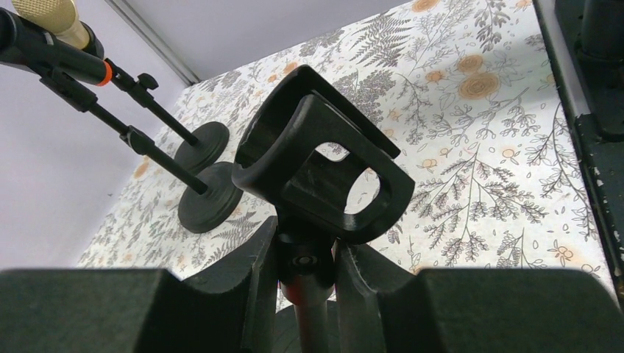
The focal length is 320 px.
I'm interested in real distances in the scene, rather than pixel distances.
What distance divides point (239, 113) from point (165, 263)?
10.91 inches

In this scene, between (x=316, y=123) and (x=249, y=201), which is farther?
(x=249, y=201)

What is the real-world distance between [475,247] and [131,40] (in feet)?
2.64

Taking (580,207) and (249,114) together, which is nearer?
(580,207)

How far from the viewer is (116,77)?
419 millimetres

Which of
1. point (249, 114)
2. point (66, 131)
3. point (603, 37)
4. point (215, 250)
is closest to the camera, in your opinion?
point (603, 37)

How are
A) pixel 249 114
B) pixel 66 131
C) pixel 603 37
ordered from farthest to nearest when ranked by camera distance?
pixel 66 131 > pixel 249 114 > pixel 603 37

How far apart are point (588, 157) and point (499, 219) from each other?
0.08m

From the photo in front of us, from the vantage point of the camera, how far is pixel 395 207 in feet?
0.31

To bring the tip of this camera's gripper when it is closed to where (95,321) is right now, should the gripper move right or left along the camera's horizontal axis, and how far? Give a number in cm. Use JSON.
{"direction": "left", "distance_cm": 1.9}

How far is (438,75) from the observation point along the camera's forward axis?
372mm

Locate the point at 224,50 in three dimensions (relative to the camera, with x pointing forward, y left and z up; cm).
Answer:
(73.9, 20.8, 30.4)

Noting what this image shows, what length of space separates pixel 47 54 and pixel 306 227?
33.7cm

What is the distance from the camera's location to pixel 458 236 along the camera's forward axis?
0.842ft

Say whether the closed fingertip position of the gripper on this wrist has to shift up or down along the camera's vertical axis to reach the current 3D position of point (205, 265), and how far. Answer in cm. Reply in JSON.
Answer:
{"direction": "down", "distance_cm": 8.5}

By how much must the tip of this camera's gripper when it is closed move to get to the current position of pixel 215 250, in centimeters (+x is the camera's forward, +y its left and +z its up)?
(24.2, 11.9, -6.9)

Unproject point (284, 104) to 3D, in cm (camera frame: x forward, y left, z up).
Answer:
(9.6, 0.9, 2.3)

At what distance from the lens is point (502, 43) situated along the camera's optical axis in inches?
13.76

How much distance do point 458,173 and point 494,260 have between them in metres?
0.09

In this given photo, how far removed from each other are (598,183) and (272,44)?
0.64 m

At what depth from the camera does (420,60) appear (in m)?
0.40

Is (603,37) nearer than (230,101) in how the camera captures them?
Yes

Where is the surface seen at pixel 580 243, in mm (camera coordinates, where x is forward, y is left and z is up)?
(214, -182, -43)

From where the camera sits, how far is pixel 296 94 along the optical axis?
9.4 centimetres

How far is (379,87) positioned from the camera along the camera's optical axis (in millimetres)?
412

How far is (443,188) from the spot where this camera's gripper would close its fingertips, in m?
0.18

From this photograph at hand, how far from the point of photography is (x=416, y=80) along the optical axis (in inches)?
15.19
